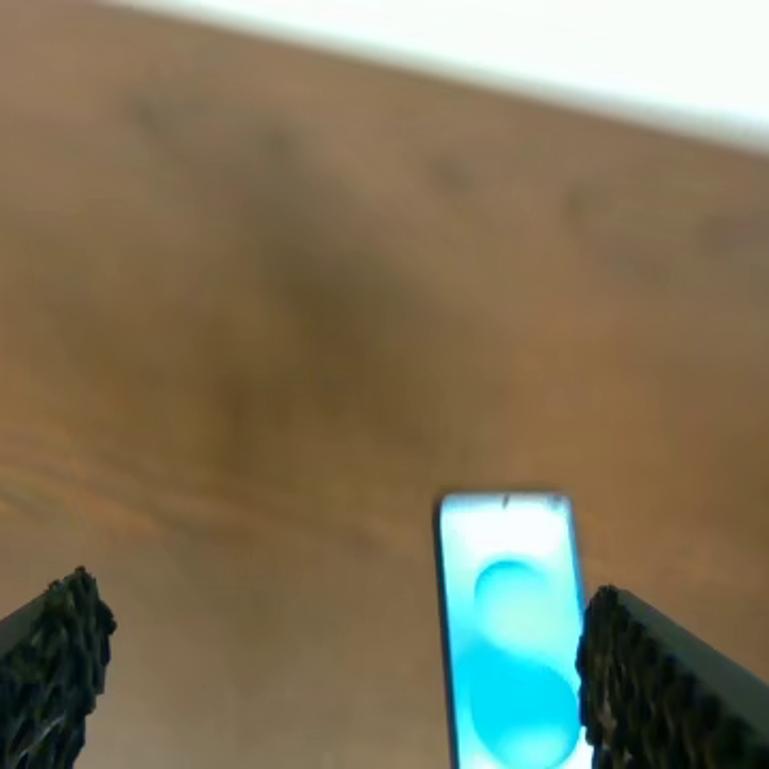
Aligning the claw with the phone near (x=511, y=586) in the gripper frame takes 0.09 m right and 0.18 m down.
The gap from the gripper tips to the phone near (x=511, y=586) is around 0.29 m.
